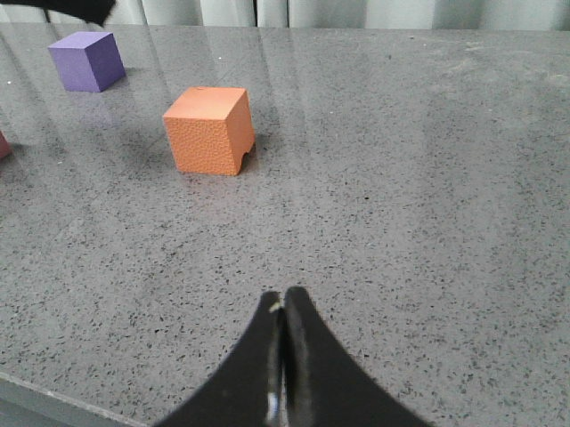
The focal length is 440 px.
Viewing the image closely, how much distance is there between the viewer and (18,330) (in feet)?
0.958

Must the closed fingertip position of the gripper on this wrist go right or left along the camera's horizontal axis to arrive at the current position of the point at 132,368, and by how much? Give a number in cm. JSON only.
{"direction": "left", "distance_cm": 9.2}

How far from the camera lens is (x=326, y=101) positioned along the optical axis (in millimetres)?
510

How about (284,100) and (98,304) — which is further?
(284,100)

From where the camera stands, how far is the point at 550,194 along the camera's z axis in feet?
1.141

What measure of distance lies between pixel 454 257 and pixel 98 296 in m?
0.250

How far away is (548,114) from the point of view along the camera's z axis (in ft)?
1.446

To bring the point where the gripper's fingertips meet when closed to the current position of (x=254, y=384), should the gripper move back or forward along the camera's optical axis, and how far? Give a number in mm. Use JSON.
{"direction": "back", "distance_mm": 45}

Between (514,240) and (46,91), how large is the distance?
1.963 feet

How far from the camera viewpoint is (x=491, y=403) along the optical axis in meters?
0.227

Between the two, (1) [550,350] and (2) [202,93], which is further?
(2) [202,93]

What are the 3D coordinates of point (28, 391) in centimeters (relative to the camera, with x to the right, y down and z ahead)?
(-14.6, 10.9, 25.5)

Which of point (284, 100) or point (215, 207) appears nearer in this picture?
point (215, 207)

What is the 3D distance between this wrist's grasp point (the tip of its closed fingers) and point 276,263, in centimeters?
20.1

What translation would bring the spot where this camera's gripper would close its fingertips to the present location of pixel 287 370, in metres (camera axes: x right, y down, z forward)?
(-0.002, 0.004, -0.021)

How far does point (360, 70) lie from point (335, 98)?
0.080 m

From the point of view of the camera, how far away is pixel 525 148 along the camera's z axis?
0.400 metres

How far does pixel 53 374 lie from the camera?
0.264 metres

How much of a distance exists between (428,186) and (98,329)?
0.899 feet

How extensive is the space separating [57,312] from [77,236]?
79 mm

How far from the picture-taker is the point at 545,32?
604 mm

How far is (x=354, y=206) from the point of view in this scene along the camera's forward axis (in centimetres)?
35.9

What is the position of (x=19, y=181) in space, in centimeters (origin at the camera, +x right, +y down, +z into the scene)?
(-25.8, -2.1, 43.5)

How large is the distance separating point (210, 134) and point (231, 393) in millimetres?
333

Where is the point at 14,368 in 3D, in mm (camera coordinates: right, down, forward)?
(-163, 101, 270)

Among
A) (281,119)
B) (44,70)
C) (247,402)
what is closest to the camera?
(247,402)

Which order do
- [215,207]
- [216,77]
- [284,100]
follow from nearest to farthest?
1. [215,207]
2. [284,100]
3. [216,77]
